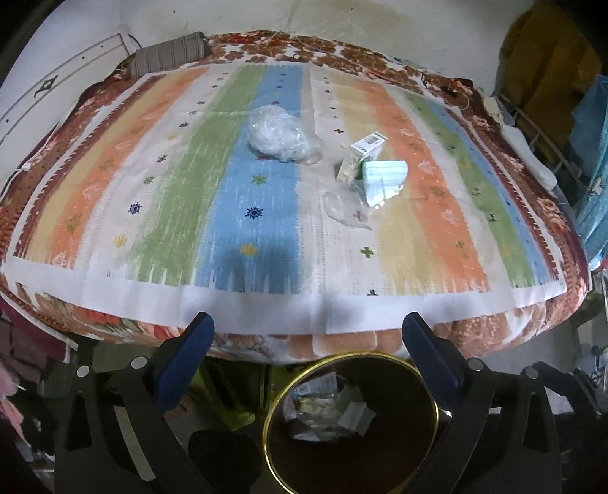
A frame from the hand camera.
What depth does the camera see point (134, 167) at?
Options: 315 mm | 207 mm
315 mm
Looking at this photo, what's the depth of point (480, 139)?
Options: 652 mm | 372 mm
652 mm
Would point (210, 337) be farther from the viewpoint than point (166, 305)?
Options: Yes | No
No
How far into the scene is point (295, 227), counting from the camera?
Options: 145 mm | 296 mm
296 mm
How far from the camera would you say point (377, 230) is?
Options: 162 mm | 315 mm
315 mm
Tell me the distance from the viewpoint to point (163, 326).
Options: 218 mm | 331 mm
218 mm
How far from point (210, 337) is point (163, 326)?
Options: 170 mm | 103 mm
170 mm
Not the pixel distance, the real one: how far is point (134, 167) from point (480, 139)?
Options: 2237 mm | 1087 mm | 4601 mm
1087 mm
